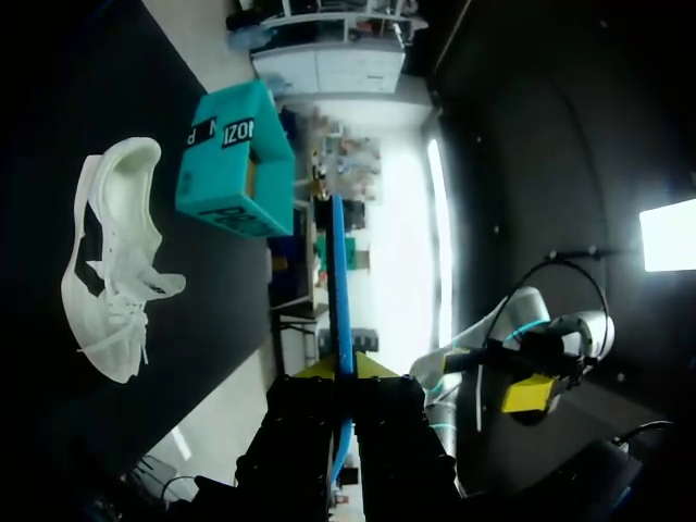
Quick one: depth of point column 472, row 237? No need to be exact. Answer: 10 feet
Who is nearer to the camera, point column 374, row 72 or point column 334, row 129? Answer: Point column 374, row 72
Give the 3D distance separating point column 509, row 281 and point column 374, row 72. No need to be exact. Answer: 11 feet
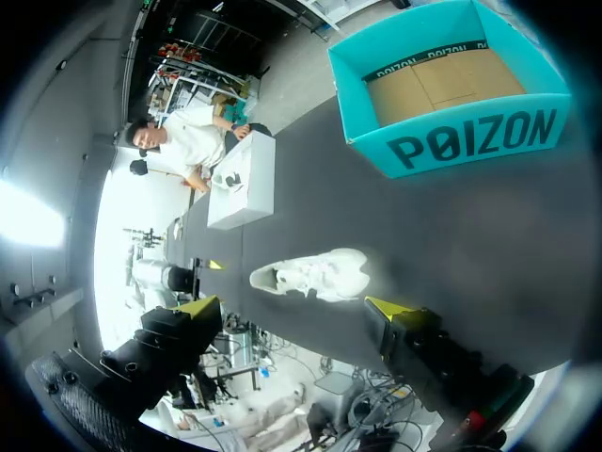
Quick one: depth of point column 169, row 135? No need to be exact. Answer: 4 feet
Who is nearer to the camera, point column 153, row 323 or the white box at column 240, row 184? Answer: Point column 153, row 323
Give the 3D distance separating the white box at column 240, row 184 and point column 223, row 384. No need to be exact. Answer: 11 feet
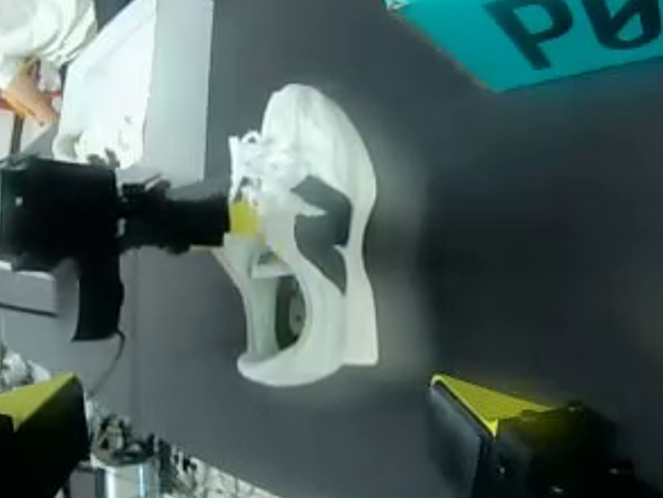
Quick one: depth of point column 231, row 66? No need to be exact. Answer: 2 feet
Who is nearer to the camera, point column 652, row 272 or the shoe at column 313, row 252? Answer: Point column 652, row 272
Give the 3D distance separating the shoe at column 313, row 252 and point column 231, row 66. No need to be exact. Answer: 1 foot
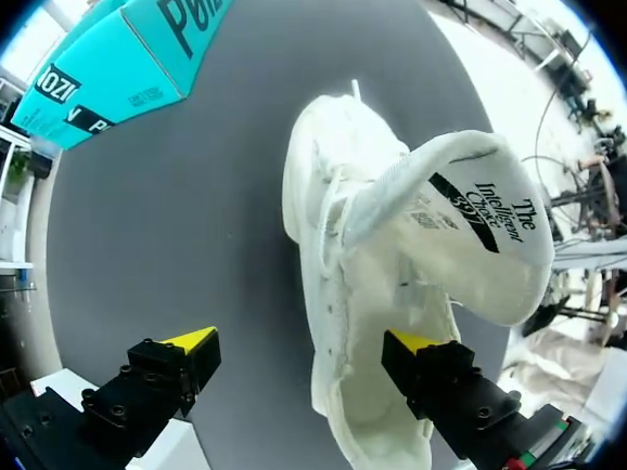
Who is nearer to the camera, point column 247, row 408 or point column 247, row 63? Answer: Point column 247, row 408
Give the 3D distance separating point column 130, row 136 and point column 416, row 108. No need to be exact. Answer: 1 foot
